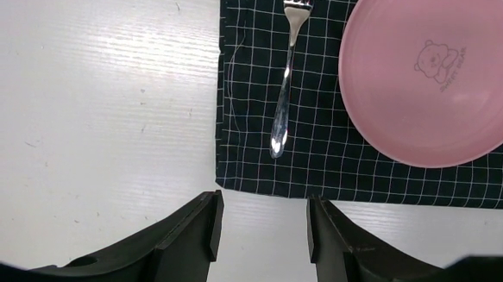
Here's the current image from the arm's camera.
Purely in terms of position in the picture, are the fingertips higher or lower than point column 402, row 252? Higher
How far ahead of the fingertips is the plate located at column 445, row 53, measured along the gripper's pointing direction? 0.206 meters
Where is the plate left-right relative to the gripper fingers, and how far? Right: 0.166 meters
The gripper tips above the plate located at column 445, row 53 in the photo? No
